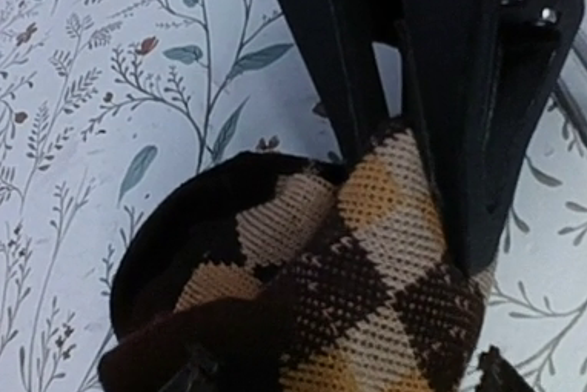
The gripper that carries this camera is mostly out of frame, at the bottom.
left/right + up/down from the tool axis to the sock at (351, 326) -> Roughly 0.1 cm right and 1.3 cm up.
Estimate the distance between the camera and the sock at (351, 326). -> The camera is 9.2 cm from the sock at (351, 326).
